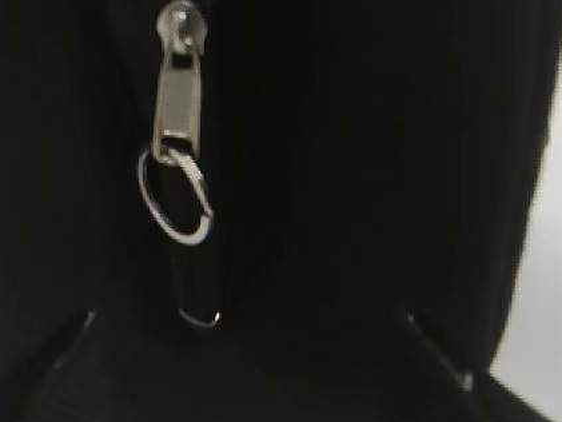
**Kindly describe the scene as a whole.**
A very dark, nearly black item fills most of the view, with a silver-coloured metal pull and a ring near its upper left. A pale surface is visible along the right edge. The image is somewhat blurred, and dark shapes with small bright glints appear near the bottom.

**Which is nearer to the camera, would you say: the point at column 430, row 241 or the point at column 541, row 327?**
point at column 430, row 241

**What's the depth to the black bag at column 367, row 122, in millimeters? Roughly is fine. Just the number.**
129

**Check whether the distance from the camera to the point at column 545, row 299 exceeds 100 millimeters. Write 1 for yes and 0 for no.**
1

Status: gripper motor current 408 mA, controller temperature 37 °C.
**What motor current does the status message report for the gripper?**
The reported gripper motor current is 408 mA.

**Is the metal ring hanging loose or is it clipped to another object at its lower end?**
The ring appears to hang loose at its lower end.

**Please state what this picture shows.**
The picture shows a close view of a dark surface with a silver-coloured metal pull and a ring attached to it.

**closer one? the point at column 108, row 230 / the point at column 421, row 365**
point at column 421, row 365

